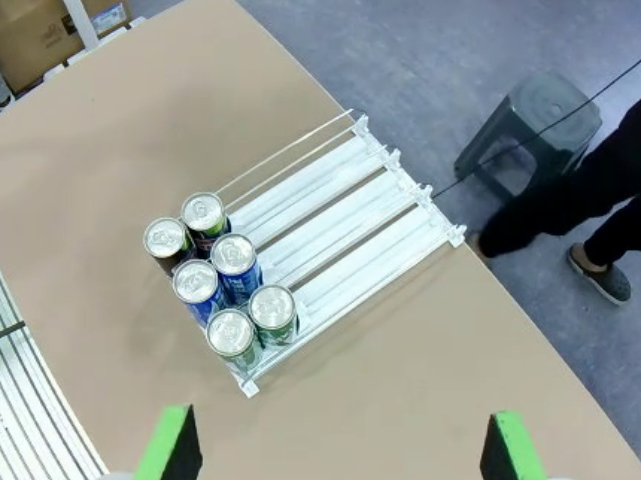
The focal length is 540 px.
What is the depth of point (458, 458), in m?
0.67
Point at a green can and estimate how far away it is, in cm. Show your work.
Pixel: (275, 315)
Edge pixels: (252, 319), (296, 310)
Apparent size = sqrt((296 - 252)**2 + (319 - 310)**2) = 45 px
Actual size ~ 4.9 cm
Depth = focal length * actual size / apparent size = 540 * 4.9 / 45 = 58.8 cm
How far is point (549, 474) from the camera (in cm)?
66.7
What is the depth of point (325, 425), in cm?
68.1
